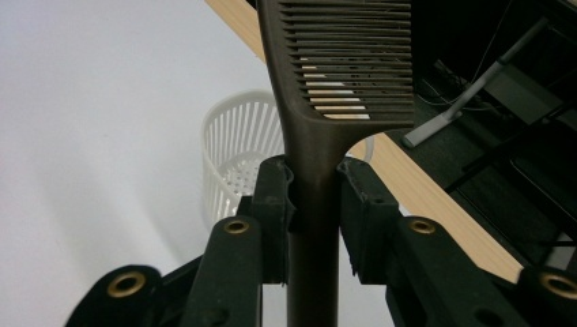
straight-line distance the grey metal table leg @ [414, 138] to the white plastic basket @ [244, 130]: 126.3 cm
